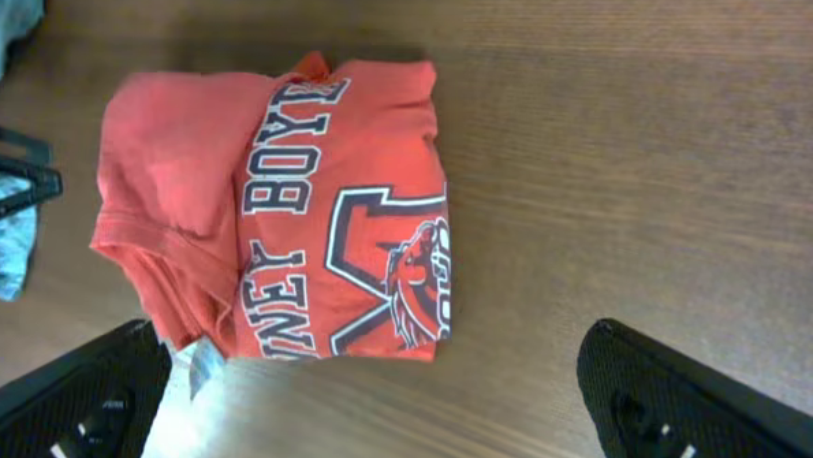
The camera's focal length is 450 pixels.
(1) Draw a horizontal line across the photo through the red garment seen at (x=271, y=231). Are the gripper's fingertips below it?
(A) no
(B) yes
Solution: (B)
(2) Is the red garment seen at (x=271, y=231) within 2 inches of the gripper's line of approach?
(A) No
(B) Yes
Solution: (A)
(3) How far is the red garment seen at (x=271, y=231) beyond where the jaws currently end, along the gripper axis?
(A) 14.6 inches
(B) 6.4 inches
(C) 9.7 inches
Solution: (B)
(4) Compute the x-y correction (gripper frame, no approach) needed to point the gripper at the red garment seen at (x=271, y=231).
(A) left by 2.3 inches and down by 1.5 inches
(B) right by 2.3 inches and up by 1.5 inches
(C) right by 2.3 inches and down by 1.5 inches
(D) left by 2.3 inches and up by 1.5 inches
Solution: (A)
